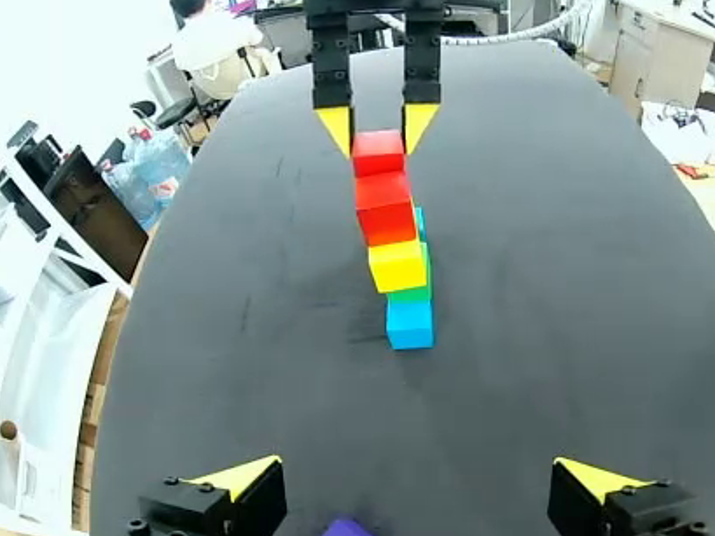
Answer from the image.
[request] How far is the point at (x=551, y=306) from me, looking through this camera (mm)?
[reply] about 261 mm
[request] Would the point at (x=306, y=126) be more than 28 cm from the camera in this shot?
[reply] yes
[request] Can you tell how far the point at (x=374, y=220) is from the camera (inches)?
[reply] about 8.0 in
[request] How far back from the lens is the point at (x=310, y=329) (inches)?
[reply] about 11.9 in
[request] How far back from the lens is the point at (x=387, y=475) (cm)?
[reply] about 21.5 cm
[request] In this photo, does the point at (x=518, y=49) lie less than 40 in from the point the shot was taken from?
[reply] yes
